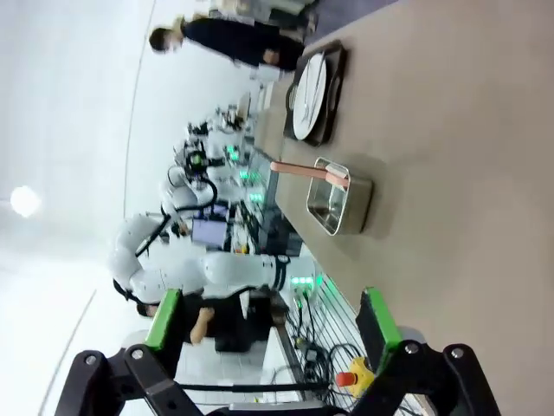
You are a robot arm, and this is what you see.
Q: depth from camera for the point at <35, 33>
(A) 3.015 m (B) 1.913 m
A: (A) 3.015 m
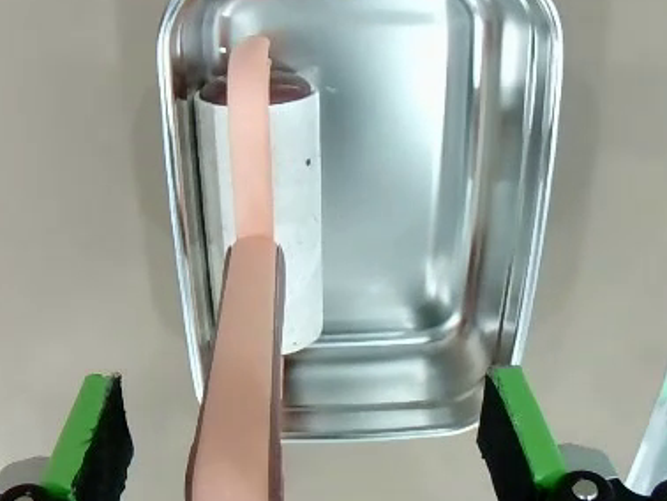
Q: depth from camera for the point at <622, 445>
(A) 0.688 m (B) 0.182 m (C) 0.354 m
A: (C) 0.354 m
